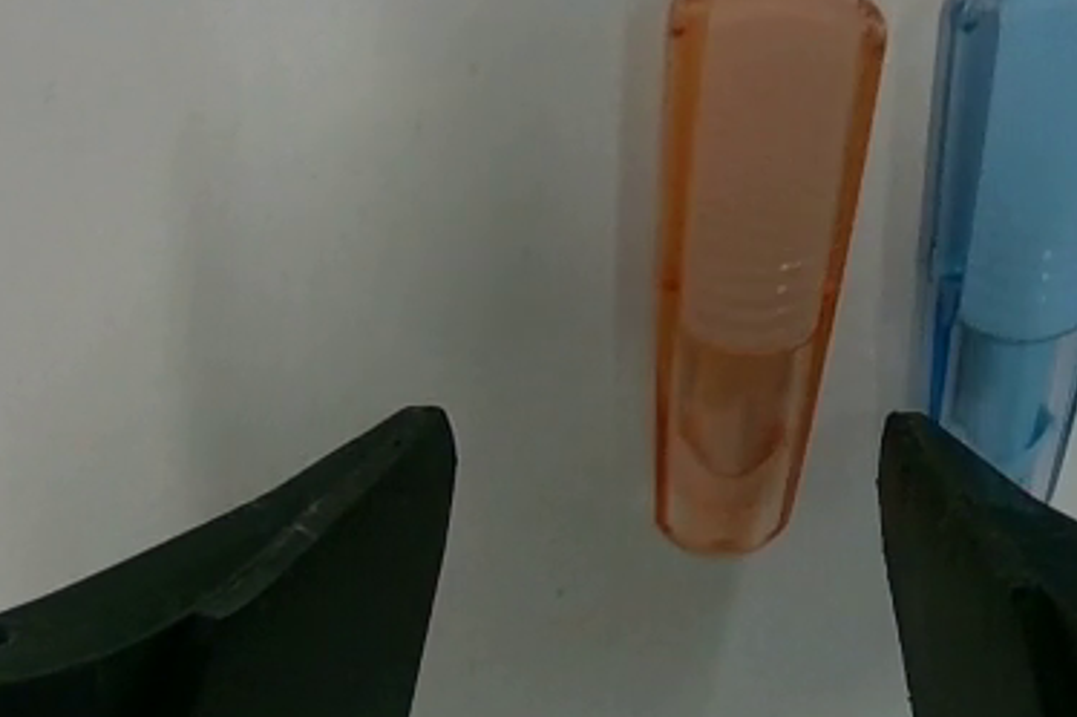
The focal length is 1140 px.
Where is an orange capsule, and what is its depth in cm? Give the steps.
Pixel: (776, 56)
Edge pixels: (657, 260), (841, 269)
Size in the image = √((841 - 657)² + (269 - 260)²) = 184 px
True size ≈ 2.4 cm
Distance = focal length · true size / size in the image = 1140 · 2.4 / 184 = 14.9 cm
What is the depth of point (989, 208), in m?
0.146
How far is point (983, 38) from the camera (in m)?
0.139
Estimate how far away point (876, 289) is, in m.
0.162
